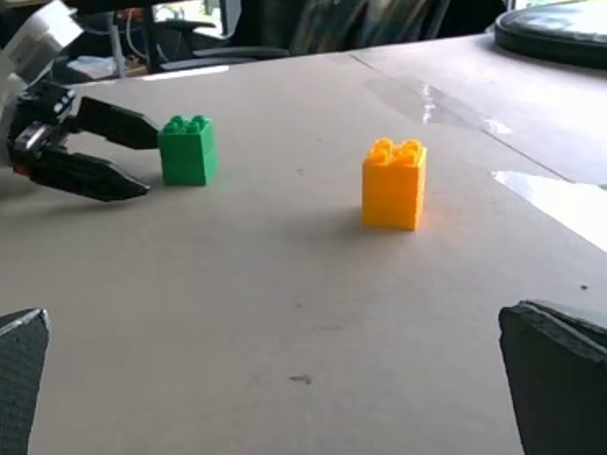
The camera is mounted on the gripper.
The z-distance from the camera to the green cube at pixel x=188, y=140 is 43.4 centimetres.
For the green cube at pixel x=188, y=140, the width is 3.7 centimetres.
